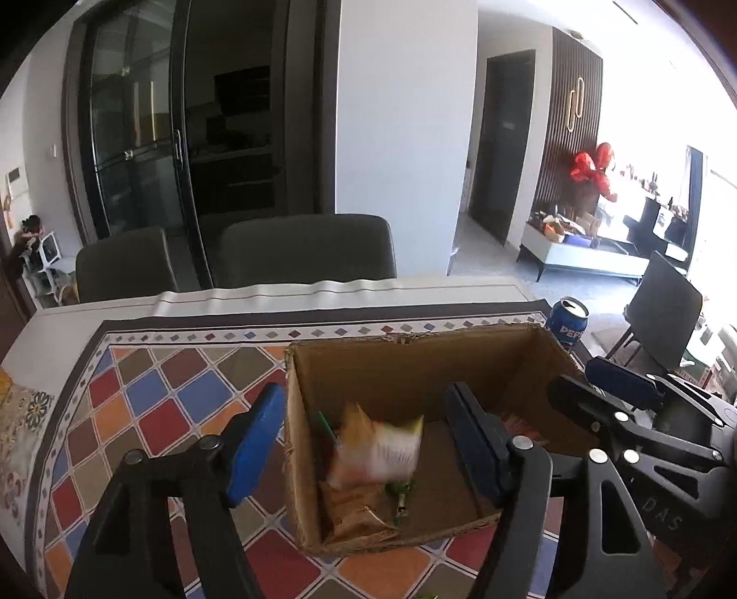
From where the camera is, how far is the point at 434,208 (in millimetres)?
1262

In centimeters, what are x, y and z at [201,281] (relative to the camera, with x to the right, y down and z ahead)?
(-92.6, -18.1, 141.3)

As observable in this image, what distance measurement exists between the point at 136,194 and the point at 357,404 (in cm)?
164.7

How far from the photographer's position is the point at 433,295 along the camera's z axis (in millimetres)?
537

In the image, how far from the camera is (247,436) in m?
0.084

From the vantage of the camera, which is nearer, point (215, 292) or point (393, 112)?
point (215, 292)

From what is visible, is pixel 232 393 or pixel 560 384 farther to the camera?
pixel 232 393

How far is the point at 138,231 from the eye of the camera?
0.540 metres

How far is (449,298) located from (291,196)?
1.142 metres

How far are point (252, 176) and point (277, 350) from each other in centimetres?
298.5

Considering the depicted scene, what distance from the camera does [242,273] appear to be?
0.541 m

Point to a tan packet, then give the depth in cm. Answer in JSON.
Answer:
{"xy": [354, 512], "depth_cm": 19.6}

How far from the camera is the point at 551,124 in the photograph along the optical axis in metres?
1.550

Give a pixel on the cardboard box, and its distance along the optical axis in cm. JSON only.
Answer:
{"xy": [414, 355], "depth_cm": 22.5}

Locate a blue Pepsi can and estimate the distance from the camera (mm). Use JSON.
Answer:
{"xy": [569, 320], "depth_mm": 327}

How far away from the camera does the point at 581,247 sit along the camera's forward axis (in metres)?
1.844

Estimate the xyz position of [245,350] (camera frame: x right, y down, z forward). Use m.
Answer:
(-0.181, 0.056, 0.402)

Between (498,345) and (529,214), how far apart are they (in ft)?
8.145

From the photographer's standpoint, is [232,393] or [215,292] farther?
[215,292]

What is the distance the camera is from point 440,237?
1371 mm

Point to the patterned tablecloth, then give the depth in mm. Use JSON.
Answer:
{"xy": [152, 392], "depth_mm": 317}
